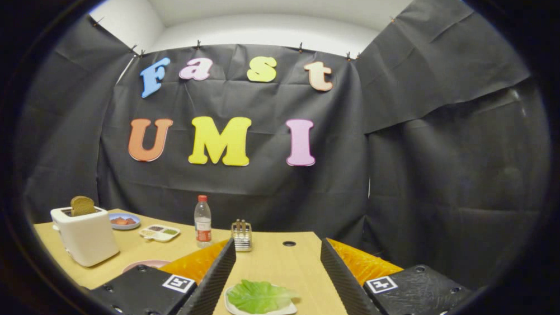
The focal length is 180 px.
Prompt: depth of the point at (428, 117)
Reply in plain English.
Response: It's roughly 22.0 inches from the lens.

Prompt: depth of the small metal rack at (241, 235)
Reply in plain English.
Response: It's roughly 23.4 inches from the lens.

Prompt: depth of the white divided dish at (160, 232)
Reply in plain English.
Response: It's roughly 22.7 inches from the lens.

